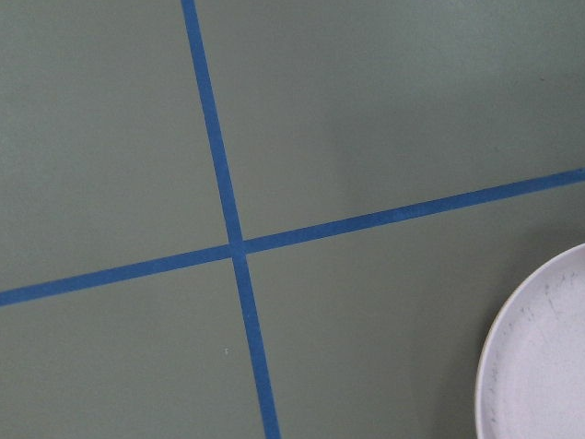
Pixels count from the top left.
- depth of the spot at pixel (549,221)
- 0.317 meters
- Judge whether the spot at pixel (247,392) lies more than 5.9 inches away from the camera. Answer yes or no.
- yes
